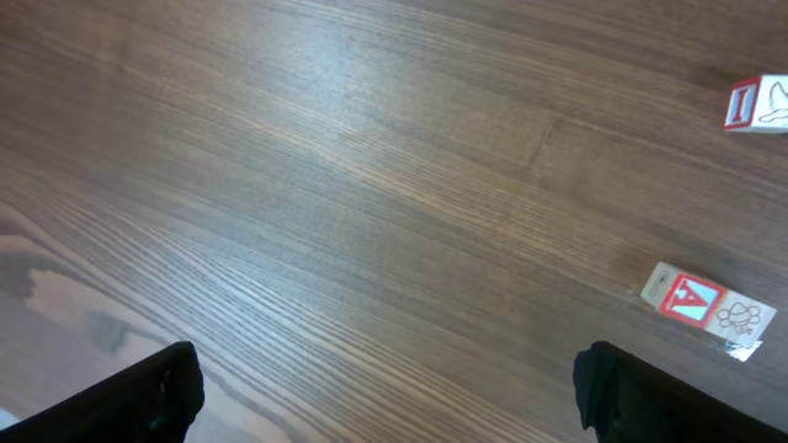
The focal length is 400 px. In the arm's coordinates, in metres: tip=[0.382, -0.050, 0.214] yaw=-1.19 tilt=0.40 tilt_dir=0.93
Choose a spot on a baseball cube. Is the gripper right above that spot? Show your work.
Baseball cube: pixel (756, 115)
Spot straight below the gripper: (456, 233)
Error right in the picture ≈ 0.176 m
Error up in the picture ≈ 0.082 m
Picture right, in the arm's axes = (cos(yaw), sin(yaw)) = (cos(-1.19), sin(-1.19)) = (0.372, -0.928)
Picture up, in the arm's axes = (-sin(yaw), cos(yaw)) = (0.928, 0.372)
Move = error right · picture right + error up · picture up = 0.176 · (0.372, -0.928) + 0.082 · (0.928, 0.372) = (0.142, -0.133) m
New position = tip + move = (0.382, -0.050) + (0.142, -0.133) = (0.524, -0.183) m
Distance to move = √(0.142² + (-0.133)²) = 0.195 m
Lined up (within 0.02 m)? 0.195 ≥ 0.02, so no
